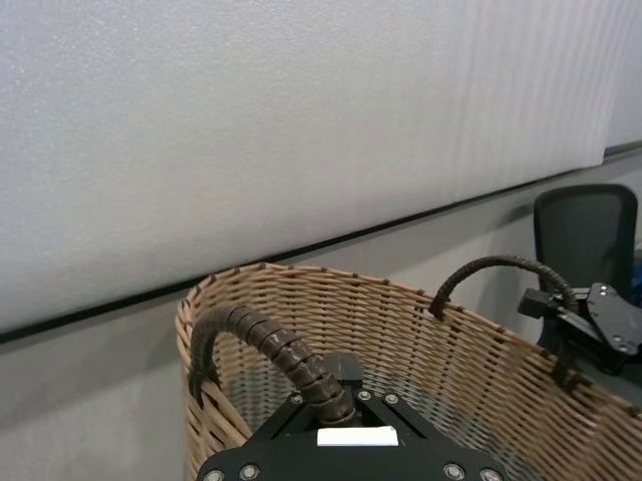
depth reading for the spot at [384, 454]:
105 mm
more distant of the office chair at [587, 225] / the spot at [76, 224]:
the office chair at [587, 225]
proximity winner the spot at [620, 239] vs the spot at [131, 458]:
the spot at [131, 458]
farthest of the spot at [313, 123] and the spot at [516, 138]:
the spot at [516, 138]
the spot at [558, 201] depth (from camera):
1125 mm
line length the spot at [76, 224] to the office chair at [587, 225]:
1319 mm
